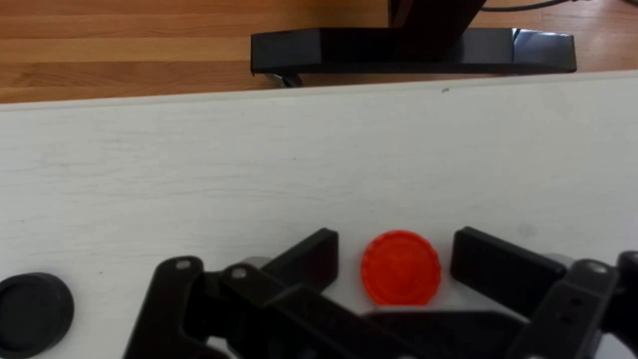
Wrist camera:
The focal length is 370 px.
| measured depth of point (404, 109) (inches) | 6.3 |
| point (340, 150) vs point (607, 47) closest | point (340, 150) |
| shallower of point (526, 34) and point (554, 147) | point (554, 147) |
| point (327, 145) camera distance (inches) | 6.2 |
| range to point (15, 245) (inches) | 5.9 |
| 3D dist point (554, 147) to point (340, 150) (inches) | 3.7 |
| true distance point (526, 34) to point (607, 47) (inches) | 11.9 |
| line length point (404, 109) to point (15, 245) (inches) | 6.8 |
